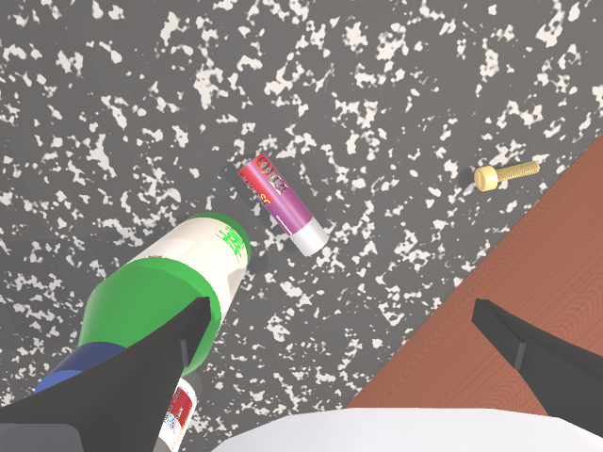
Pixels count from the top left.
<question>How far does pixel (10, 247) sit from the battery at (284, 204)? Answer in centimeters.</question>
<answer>20.5 centimeters.</answer>
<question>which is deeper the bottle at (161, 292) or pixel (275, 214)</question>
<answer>Pixel (275, 214).</answer>
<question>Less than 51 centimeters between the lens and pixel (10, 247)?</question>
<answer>Yes.</answer>
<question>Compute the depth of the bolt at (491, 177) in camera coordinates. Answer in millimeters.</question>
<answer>194 millimeters.</answer>
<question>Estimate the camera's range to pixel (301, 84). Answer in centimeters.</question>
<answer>19.5 centimeters.</answer>
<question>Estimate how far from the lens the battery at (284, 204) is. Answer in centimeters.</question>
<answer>19.6 centimeters.</answer>
